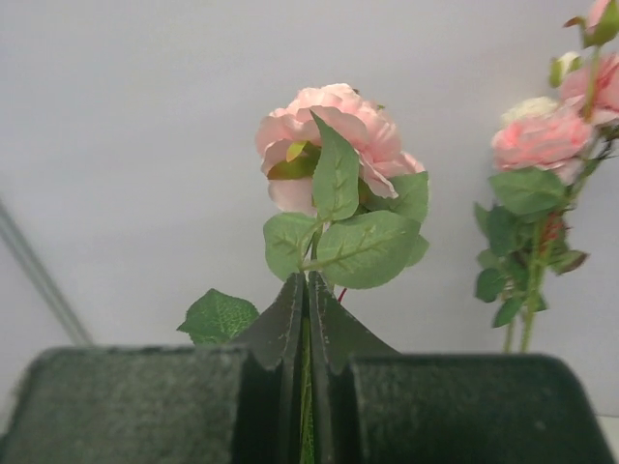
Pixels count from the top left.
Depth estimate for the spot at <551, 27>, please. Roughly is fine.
38 cm.
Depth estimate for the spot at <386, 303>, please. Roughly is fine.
60 cm.
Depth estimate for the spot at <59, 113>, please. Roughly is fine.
61 cm.
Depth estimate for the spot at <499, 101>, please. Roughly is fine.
42 cm.
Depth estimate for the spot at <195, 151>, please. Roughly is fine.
57 cm.
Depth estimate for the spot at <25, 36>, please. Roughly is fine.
56 cm.
